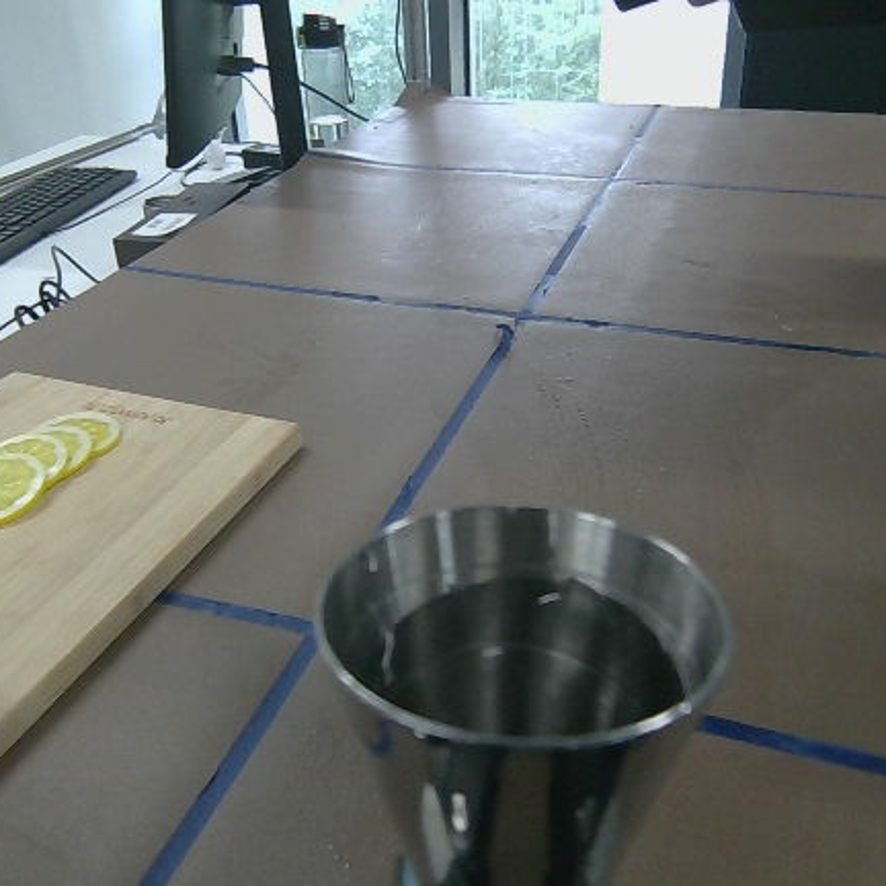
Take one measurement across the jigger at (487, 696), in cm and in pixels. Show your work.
Real size ≈ 6.7 cm
Edge pixels: (351, 696), (710, 696)
Size in the image = 710 − 351 = 359 px
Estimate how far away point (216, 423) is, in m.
0.621
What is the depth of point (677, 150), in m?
1.216
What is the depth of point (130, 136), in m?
1.758
